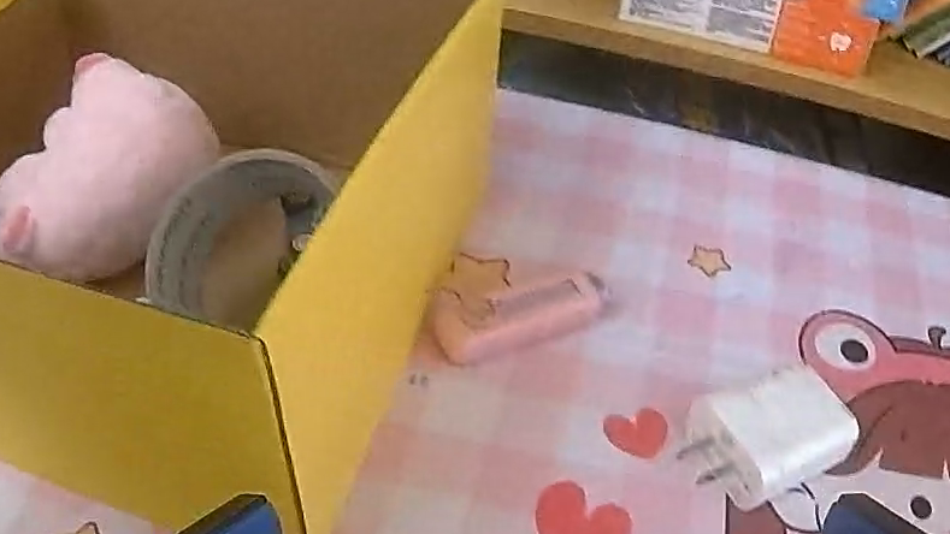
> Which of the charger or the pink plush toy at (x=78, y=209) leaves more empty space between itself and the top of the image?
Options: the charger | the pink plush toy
the charger
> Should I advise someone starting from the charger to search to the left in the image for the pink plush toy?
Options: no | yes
yes
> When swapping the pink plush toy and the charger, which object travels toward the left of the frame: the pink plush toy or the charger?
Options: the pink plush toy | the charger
the charger
